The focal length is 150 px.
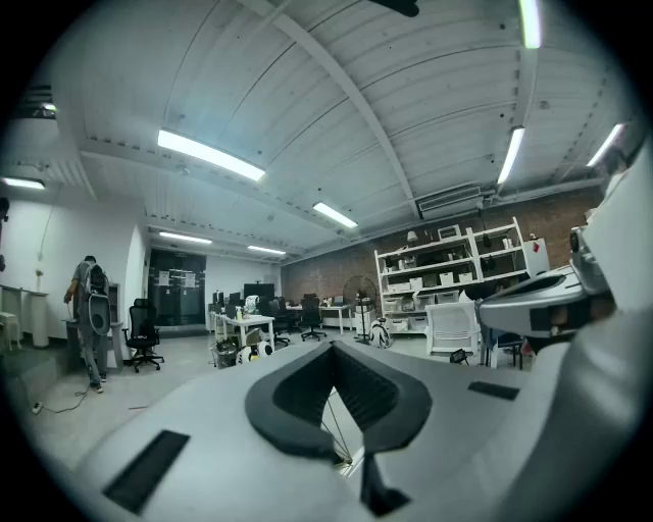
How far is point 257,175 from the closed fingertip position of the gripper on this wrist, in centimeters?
190.9

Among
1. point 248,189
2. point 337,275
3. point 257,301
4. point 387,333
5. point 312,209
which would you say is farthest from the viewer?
point 337,275

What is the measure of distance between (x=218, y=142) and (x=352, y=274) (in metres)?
4.019

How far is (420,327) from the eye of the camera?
2.594m

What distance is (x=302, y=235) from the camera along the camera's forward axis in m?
4.319

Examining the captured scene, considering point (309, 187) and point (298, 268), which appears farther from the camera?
point (298, 268)

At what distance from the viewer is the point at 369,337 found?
10.026 feet

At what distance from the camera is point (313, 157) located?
70.09 inches

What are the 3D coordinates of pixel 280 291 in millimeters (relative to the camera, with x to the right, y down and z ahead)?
(-2015, 1086, 6133)

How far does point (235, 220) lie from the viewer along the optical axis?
307.0cm

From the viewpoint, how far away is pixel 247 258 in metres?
5.130

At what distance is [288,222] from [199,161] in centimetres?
224.6

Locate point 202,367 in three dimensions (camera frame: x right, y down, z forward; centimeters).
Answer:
(-197.2, 160.6, 173.3)

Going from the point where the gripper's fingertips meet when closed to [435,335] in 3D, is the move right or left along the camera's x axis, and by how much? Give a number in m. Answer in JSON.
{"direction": "right", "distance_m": 1.026}

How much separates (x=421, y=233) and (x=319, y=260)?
314.8cm

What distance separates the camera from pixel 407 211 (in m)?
3.305

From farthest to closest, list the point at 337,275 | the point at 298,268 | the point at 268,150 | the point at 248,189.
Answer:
the point at 298,268
the point at 337,275
the point at 248,189
the point at 268,150

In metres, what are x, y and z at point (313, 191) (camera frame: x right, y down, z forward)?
(-0.264, -1.261, 2.485)

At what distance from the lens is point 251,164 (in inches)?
52.32

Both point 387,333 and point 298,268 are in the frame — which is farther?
point 298,268

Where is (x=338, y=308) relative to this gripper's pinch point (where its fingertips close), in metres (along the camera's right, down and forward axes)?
(0.223, 1.069, 3.759)

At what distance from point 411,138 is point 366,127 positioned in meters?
0.604

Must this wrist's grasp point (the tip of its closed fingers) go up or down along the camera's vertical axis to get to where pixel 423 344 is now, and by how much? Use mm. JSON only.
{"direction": "down", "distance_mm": 1354}

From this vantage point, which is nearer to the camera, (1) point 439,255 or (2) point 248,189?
(2) point 248,189

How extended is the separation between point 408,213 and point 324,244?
2.767 metres

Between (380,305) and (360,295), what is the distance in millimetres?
1068

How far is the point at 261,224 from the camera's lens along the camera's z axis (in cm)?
347.2
